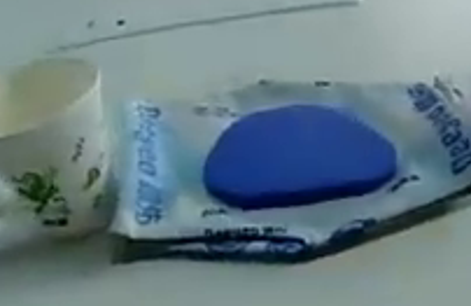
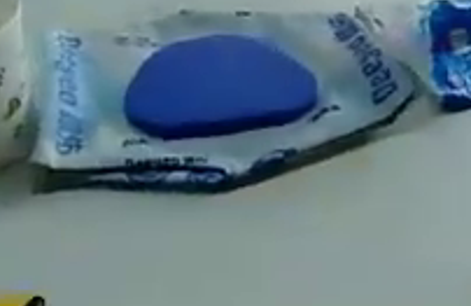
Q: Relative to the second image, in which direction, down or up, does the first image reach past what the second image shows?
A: up
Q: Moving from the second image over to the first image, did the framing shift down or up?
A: up
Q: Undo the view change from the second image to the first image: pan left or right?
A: right
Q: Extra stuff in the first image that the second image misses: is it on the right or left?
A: left
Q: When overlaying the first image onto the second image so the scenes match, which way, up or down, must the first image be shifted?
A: up
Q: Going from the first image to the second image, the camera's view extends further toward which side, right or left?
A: right
